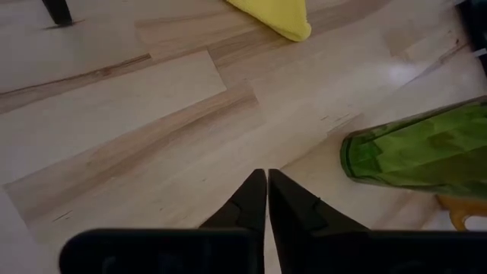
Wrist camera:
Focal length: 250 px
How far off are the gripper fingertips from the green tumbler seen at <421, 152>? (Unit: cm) The gap is 16.9 cm.
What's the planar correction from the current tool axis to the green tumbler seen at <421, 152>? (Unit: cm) Shift 13.8 cm to the right and 2.5 cm down.
